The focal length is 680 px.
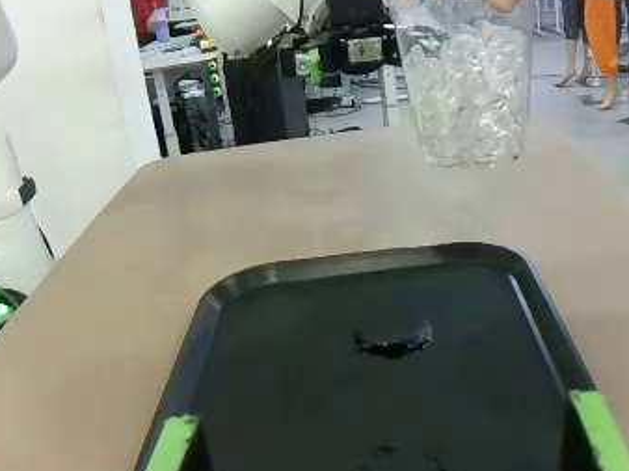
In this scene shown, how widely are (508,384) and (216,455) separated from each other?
17.3 centimetres

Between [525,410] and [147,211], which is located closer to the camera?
[525,410]

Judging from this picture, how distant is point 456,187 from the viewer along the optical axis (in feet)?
2.269

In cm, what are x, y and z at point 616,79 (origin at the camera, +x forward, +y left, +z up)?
(392.3, -191.2, 97.6)

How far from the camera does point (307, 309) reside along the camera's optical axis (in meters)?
0.503

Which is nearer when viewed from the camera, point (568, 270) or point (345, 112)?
point (568, 270)

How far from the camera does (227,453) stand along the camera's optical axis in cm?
36.9

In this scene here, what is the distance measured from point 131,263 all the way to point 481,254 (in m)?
0.337

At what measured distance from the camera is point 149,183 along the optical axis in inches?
35.07

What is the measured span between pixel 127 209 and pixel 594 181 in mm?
536

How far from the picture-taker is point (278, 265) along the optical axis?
0.546m

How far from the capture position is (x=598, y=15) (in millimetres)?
3769

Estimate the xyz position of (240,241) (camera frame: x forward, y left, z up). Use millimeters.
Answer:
(654, 71, -6)

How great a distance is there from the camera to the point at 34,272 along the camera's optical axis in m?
0.859

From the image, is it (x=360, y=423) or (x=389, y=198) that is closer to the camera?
(x=360, y=423)

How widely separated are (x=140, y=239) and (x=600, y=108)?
3963mm

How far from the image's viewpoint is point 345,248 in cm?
59.7

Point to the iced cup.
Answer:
(469, 82)
